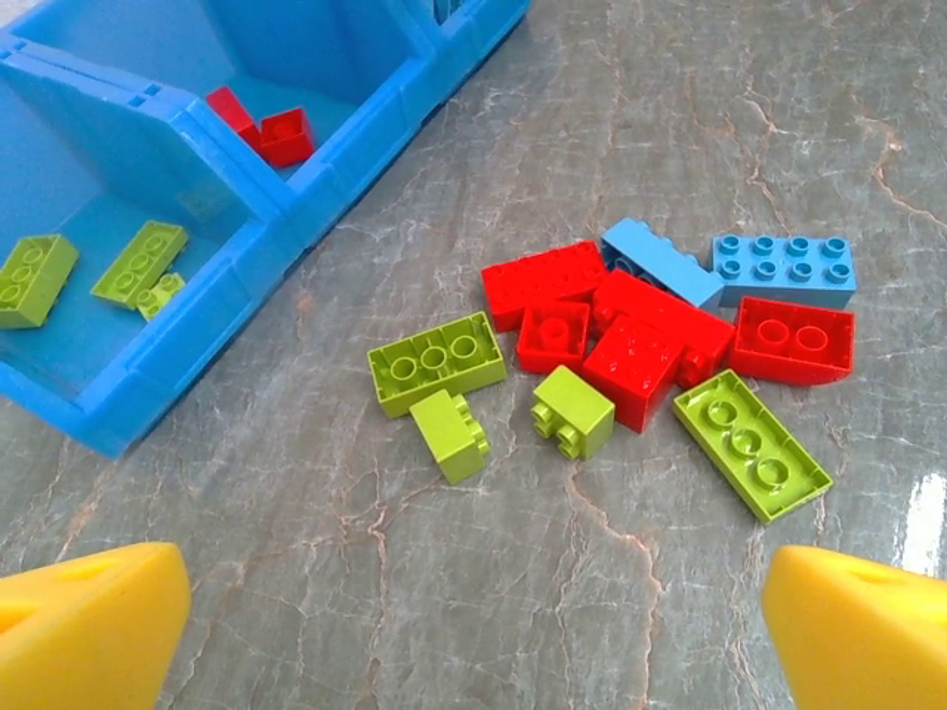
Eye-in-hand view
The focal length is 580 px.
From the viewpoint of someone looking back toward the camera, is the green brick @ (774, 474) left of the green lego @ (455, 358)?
Yes.
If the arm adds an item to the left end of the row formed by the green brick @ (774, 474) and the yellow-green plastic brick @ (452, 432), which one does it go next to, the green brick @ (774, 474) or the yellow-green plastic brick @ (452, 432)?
The yellow-green plastic brick.
